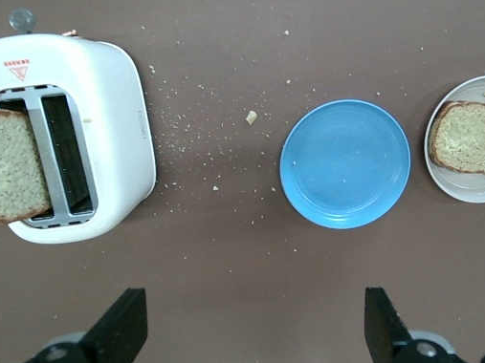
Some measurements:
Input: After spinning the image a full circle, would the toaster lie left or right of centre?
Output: Left
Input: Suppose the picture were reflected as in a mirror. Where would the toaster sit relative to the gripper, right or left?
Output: Right
